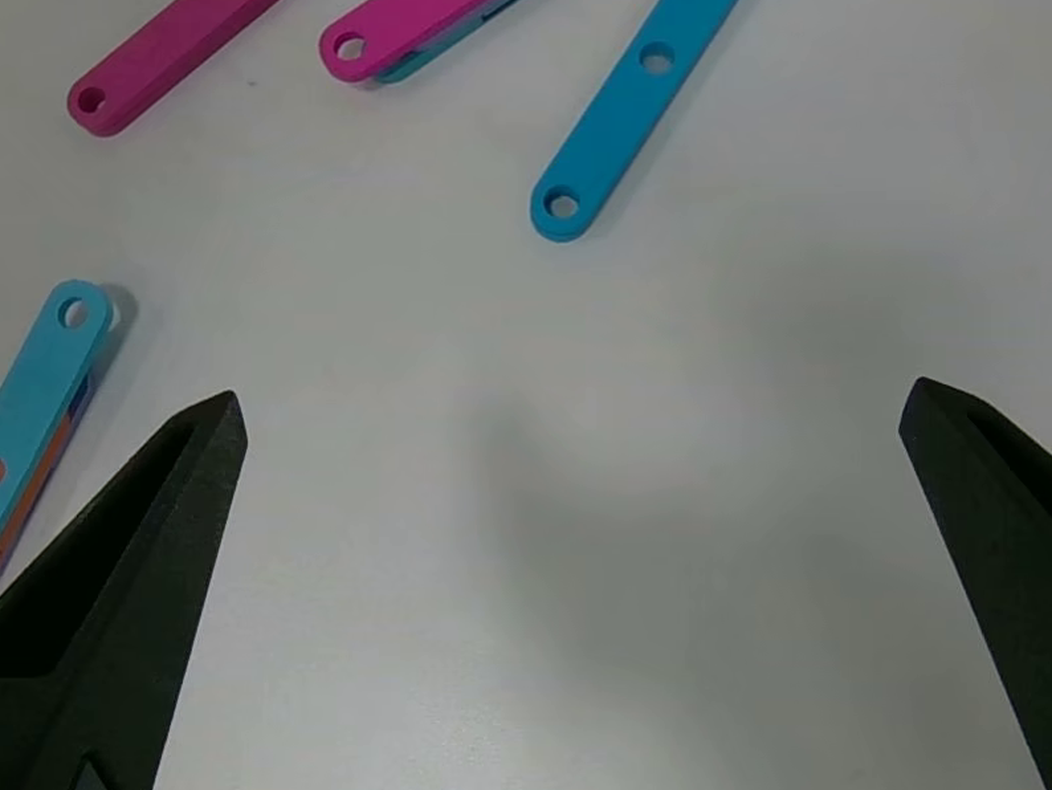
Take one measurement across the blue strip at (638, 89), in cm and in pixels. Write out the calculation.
Actual size ≈ 1.8 cm
Edge pixels: (612, 72), (666, 108)
Size in pixels = √((666 - 612)² + (108 - 72)²) = 65 px
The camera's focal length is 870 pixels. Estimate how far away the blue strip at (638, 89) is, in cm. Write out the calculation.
Depth = focal length × actual size / size in pixels = 870 × 1.8 / 65 = 24.1 cm
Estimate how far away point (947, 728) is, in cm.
20.6
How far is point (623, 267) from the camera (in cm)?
23.9
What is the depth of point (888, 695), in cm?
20.9
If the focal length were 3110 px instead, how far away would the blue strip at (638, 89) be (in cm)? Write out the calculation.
Depth = focal length × actual size / size in pixels = 3110 × 1.8 / 65 = 86.1 cm
